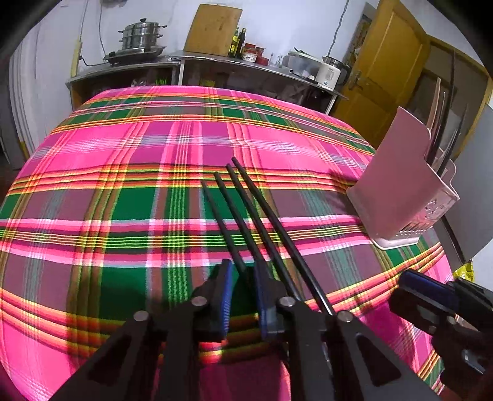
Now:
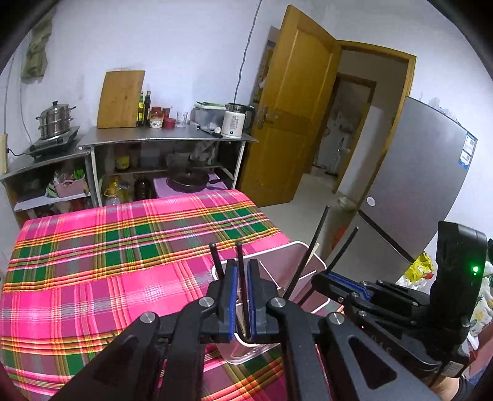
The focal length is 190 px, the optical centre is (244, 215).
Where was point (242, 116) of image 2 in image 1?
[338, 71]
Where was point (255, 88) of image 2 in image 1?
[348, 54]
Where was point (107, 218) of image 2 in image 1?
[220, 92]
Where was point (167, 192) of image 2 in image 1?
hidden
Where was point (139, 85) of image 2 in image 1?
[235, 21]
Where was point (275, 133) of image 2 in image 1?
[362, 100]
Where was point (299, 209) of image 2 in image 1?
hidden
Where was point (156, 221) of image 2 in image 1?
[277, 107]
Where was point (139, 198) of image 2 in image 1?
hidden
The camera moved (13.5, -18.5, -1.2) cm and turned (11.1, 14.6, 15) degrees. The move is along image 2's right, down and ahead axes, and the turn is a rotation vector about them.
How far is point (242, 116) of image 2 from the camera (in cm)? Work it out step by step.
Match in image 1: (338, 71)
Lens distortion: too large to triangulate
Depth: about 114.1 cm
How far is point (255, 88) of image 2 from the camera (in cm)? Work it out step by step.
Match in image 1: (348, 54)
Lens distortion: too large to triangulate
Depth: about 149.6 cm
